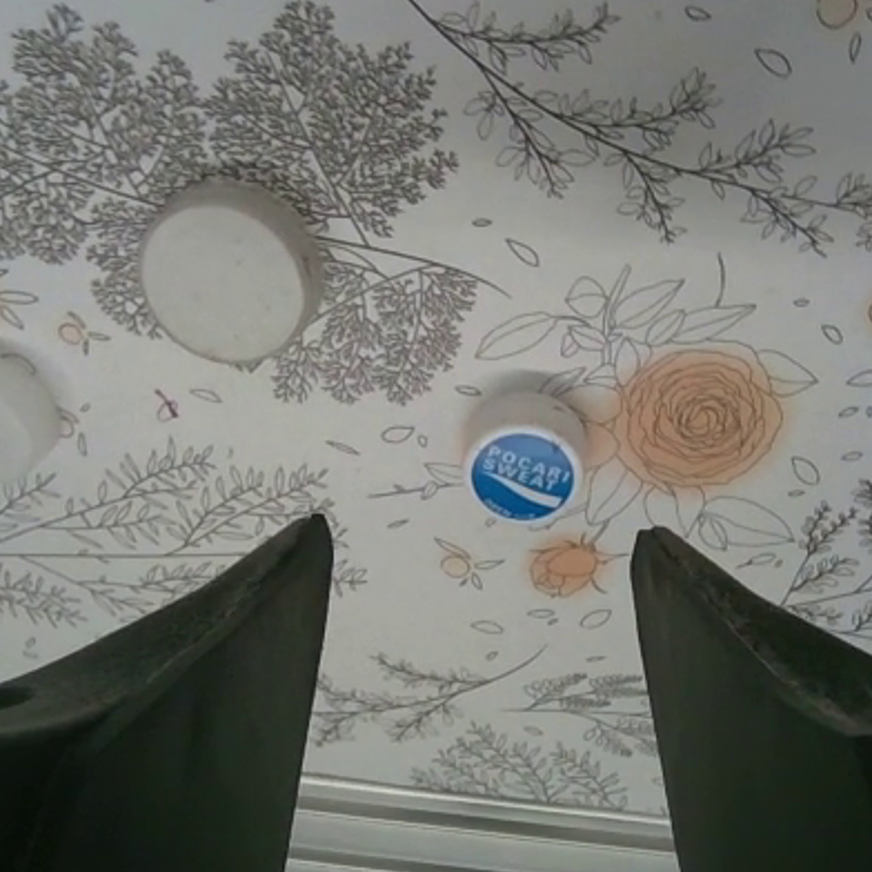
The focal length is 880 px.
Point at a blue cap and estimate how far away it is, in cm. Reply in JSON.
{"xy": [523, 470], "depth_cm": 20.6}
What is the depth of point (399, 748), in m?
0.281
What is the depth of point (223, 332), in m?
0.198
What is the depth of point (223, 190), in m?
0.190
